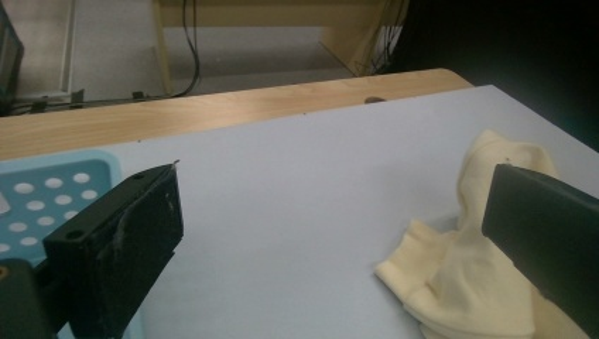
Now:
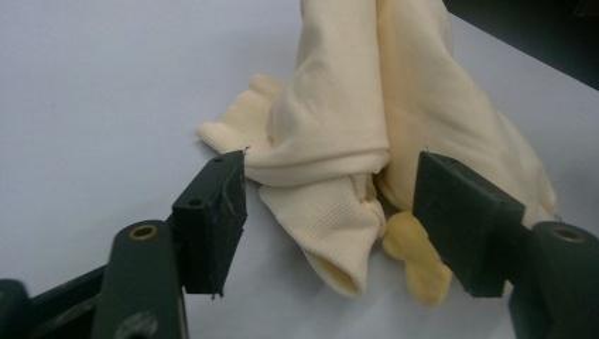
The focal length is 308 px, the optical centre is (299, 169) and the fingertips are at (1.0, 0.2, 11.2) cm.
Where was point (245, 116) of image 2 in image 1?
[406, 259]
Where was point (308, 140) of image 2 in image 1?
[478, 319]
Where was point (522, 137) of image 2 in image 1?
out of view
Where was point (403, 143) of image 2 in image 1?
[546, 329]
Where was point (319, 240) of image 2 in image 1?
out of view
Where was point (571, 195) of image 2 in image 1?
out of view
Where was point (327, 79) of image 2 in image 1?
[493, 276]
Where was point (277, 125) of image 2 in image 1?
[446, 291]
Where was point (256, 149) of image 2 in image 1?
[422, 297]
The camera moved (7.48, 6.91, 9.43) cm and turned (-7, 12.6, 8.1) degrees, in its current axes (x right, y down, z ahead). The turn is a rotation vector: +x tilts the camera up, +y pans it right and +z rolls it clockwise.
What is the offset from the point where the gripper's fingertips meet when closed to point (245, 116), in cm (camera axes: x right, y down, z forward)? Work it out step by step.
Match in image 1: (406, 259)
Lens distortion: small
Without the rotation = (406, 259) rotated by (7, -12.6, -8.1) degrees = (341, 206)
Parallax in x = 341 - 245 = 96 px
Pixels from centre = 341 - 299 = 42 px
Depth = (focal length * move right - pixels from centre * move ahead) / parallax = (308 * 7.48 - 42 * 9.43) / 96 = (2303.84 - 396.06) / 96 = 1907.78 / 96 = 19.9 cm
Right of the camera = (x - centre x) * depth / focal length = (245 - 299) * 19.9 / 308 = -3.5 cm
Down from the camera = (y - centre y) * depth / focal length = (116 - 169) * 19.9 / 308 = -3.4 cm
From the fingertips = (right, down, depth) - fingertips = (-3.5, -3.4, 19.9) - (1.0, 0.2, 11.2) = (-4.5, -3.6, 8.7) cm
If I closed now, would that point be between the fingertips? no
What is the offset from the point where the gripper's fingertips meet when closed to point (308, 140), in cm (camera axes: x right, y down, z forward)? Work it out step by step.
Match in image 1: (478, 319)
Lens distortion: small
Without the rotation = (478, 319) rotated by (7, -12.6, -8.1) degrees = (405, 245)
Parallax in y = 245 - 140 = 105 px
Pixels from centre = 245 - 169 = 76 px
Depth = (focal length * move down - pixels from centre * move ahead) / parallax = (308 * 6.91 - 76 * 9.43) / 105 = (2128.28 - 716.68) / 105 = 1411.6 / 105 = 13.4 cm
Right of the camera = (x - centre x) * depth / focal length = (308 - 299) * 13.4 / 308 = 0.4 cm
Down from the camera = (y - centre y) * depth / focal length = (140 - 169) * 13.4 / 308 = -1.3 cm
From the fingertips = (right, down, depth) - fingertips = (0.4, -1.3, 13.4) - (1.0, 0.2, 11.2) = (-0.6, -1.5, 2.2) cm
If I closed now, would that point be between the fingertips? no
